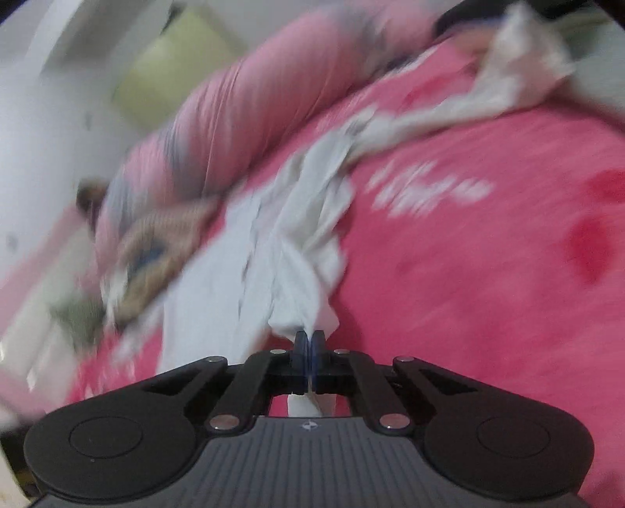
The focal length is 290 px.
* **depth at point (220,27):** 161 cm
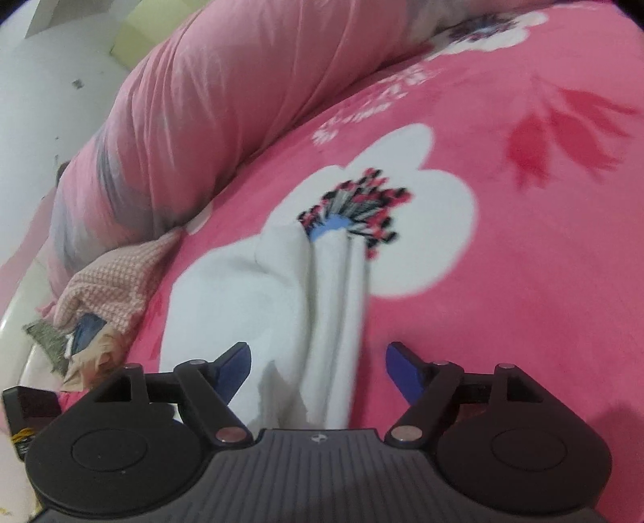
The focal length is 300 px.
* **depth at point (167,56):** 32 cm
